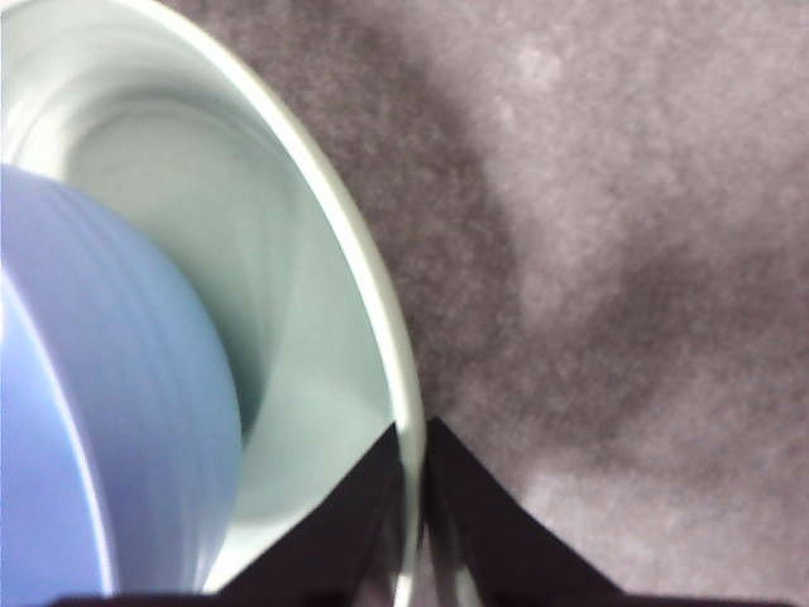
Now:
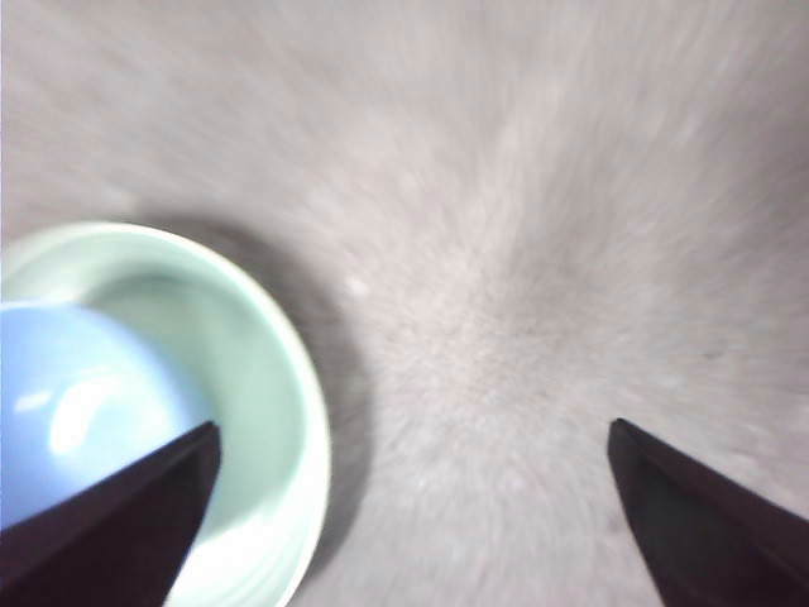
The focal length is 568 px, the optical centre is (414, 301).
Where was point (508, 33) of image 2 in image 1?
out of view
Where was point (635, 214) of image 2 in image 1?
out of view
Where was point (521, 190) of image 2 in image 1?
out of view
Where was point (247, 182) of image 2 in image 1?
out of view
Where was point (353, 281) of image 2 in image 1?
[514, 66]
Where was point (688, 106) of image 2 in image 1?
out of view
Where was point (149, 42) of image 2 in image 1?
out of view
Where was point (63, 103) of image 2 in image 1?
out of view
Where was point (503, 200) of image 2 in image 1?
out of view
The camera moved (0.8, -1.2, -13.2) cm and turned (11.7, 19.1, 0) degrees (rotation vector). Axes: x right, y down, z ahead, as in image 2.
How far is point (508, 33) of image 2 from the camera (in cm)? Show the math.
Same point in image 1: out of view, so can't triangulate
Depth by eye ≈ 23.2 cm
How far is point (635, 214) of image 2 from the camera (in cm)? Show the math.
Same point in image 1: out of view, so can't triangulate
Depth by eye ≈ 22.4 cm
